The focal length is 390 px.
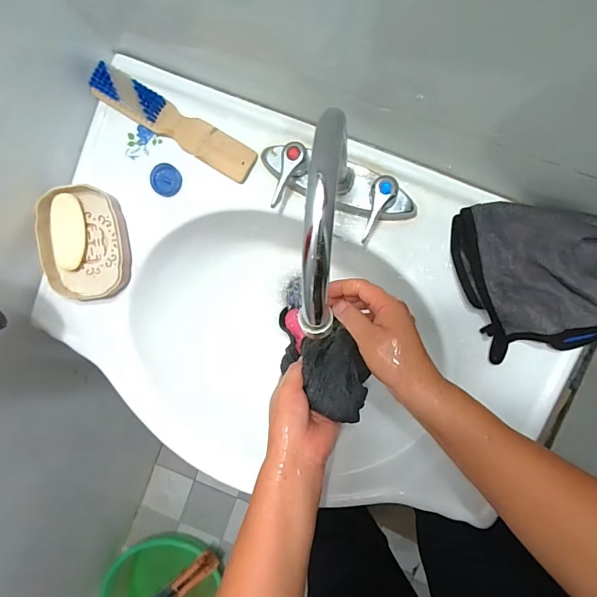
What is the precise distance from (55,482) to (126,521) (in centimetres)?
34.7

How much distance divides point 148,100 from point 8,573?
1.122 metres

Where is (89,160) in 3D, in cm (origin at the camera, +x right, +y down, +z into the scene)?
(-26.0, -17.1, 49.3)

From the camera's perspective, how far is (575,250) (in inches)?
15.10

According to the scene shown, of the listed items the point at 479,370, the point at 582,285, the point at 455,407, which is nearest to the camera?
the point at 455,407

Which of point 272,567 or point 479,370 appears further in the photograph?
point 479,370

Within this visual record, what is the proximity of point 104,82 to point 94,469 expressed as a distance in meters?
1.048

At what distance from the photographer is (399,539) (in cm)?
121.5

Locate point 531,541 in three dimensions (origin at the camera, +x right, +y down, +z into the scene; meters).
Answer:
(0.179, 0.187, 0.299)

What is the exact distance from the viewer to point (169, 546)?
1.290m

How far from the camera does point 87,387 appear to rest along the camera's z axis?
706mm

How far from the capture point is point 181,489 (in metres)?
1.286

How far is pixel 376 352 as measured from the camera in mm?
346

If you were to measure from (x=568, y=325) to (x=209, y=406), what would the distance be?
17.59 inches

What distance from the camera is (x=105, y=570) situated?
1196 mm

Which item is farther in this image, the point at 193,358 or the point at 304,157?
the point at 193,358

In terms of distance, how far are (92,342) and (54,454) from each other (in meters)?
0.682

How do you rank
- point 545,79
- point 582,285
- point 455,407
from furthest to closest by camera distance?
point 545,79 → point 582,285 → point 455,407

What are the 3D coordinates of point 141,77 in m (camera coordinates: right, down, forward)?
(-0.180, -0.255, 0.458)

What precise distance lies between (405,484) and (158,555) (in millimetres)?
1190

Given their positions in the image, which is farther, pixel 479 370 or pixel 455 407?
pixel 479 370

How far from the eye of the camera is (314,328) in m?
0.269

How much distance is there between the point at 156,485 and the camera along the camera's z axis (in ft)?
4.181
